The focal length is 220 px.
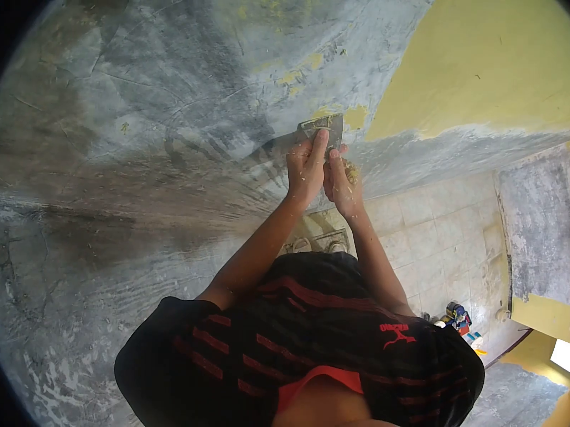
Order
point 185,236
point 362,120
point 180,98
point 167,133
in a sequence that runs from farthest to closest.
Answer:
1. point 185,236
2. point 362,120
3. point 167,133
4. point 180,98

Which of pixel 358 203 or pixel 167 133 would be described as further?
pixel 358 203

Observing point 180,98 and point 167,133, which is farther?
point 167,133

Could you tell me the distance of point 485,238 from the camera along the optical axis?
1.955 m

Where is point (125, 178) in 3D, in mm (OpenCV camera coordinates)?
(-313, -71, 341)

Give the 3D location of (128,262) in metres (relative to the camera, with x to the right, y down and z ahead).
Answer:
(-0.439, 0.129, 0.483)

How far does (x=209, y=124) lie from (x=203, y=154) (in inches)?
4.10

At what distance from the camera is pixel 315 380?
0.140 m

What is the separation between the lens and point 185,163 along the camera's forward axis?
1.238ft

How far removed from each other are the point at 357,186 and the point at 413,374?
0.314 m

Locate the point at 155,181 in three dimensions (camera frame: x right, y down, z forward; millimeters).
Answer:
(-282, -70, 414)

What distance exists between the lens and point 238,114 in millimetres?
275

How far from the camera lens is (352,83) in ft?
0.804

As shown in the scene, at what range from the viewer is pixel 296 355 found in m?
0.182

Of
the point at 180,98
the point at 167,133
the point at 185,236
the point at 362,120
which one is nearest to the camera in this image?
the point at 180,98

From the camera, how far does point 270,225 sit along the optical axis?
0.394 meters

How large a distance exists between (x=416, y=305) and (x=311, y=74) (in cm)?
268.0

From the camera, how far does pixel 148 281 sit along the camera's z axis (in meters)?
0.537

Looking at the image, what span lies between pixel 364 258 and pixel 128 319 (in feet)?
1.935

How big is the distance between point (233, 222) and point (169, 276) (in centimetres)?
72.3

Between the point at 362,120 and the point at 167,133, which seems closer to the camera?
the point at 167,133

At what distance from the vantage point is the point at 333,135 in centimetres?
35.5

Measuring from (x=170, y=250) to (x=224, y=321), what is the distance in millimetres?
600
